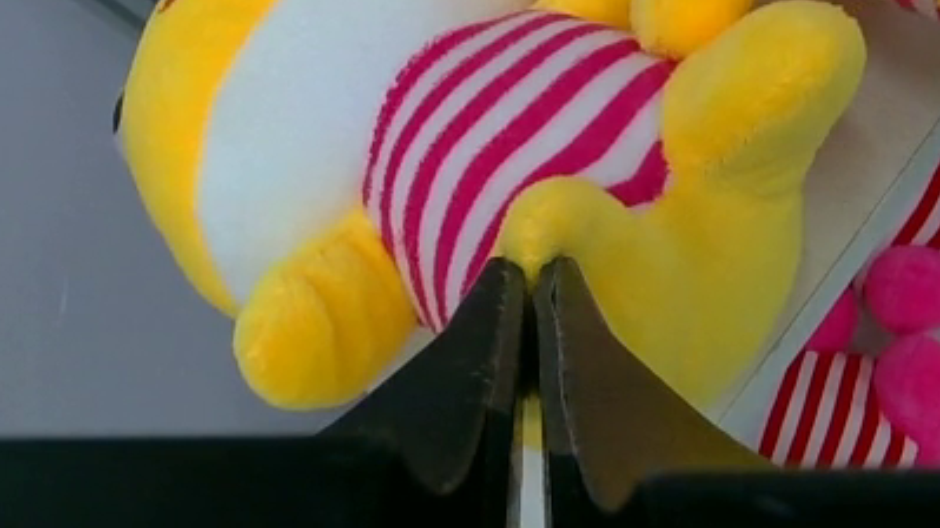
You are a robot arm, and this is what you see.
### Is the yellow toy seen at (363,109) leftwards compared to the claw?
Yes

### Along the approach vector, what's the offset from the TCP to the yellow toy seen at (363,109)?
Roughly 6.0 cm

